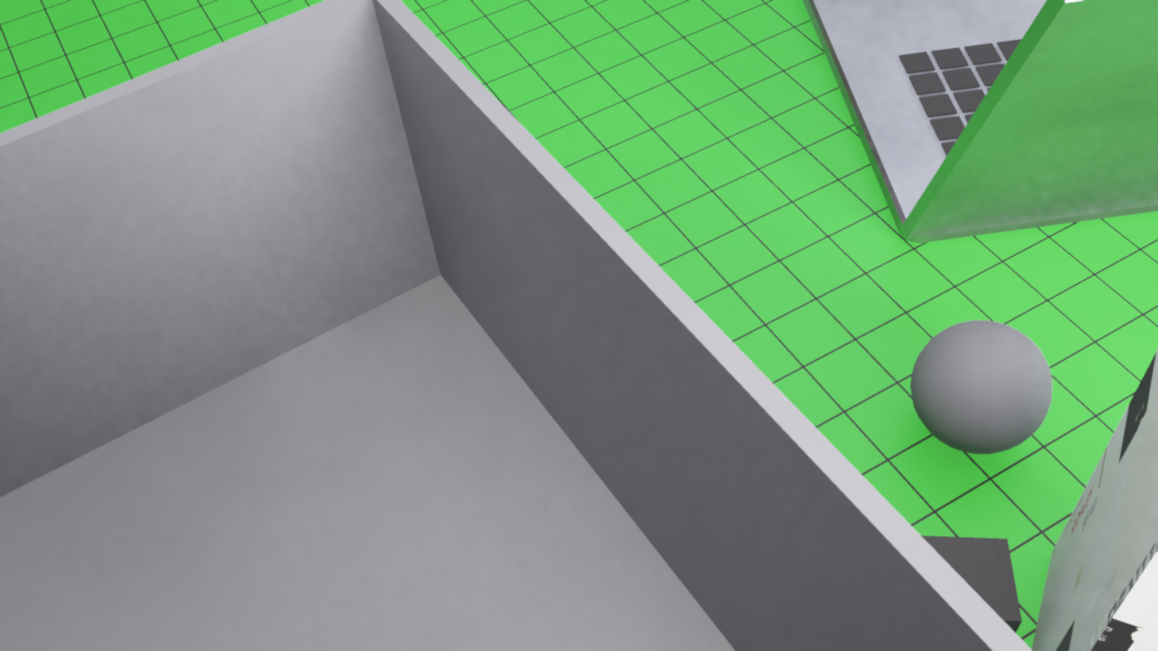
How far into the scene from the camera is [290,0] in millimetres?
748

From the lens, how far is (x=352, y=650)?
0.453 metres

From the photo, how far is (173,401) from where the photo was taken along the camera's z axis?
532 millimetres

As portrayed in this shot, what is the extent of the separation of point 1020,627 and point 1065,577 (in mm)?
46

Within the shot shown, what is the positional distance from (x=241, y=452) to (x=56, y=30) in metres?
0.389

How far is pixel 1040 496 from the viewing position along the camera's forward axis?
0.477 meters

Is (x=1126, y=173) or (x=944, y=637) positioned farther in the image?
(x=1126, y=173)

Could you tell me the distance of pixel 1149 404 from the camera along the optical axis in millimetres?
343

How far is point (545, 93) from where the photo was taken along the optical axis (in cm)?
66.8

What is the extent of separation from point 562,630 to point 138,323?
8.83 inches

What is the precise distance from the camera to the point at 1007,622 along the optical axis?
0.410 m

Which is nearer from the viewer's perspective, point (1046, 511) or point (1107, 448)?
point (1107, 448)

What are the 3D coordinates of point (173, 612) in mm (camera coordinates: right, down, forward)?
(-168, 119, 469)

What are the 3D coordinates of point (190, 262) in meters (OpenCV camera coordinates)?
(-0.166, -0.027, 0.486)

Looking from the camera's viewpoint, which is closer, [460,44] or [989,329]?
[989,329]

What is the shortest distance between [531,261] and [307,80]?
121mm

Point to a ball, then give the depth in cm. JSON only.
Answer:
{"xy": [982, 387], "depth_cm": 45.4}

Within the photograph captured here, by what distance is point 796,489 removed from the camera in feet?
1.040
